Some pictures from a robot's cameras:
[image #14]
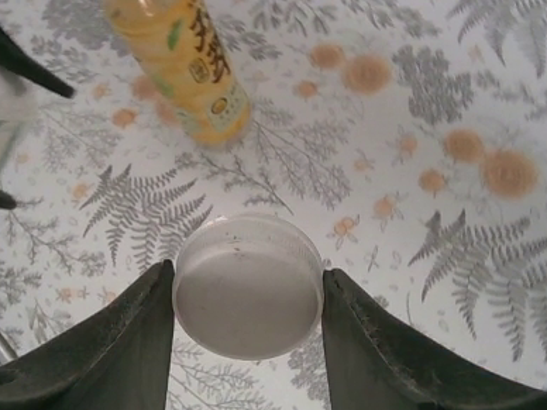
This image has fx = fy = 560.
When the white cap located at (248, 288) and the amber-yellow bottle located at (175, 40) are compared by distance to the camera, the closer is the white cap.
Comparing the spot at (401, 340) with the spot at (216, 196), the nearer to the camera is the spot at (401, 340).
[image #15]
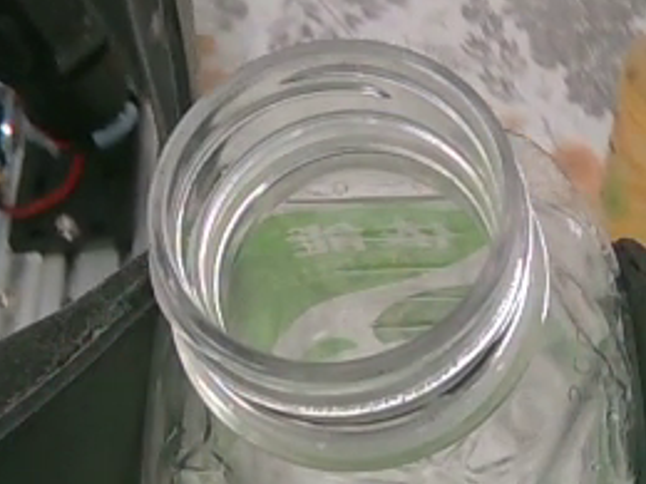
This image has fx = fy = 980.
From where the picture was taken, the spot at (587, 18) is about 0.64 meters away.
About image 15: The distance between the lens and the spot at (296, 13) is 0.67 meters.
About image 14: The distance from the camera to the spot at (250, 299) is 0.14 meters.
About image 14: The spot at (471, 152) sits 0.44 meters from the camera.
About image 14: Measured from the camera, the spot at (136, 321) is 0.10 meters away.
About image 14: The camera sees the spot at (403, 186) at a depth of 0.44 meters.
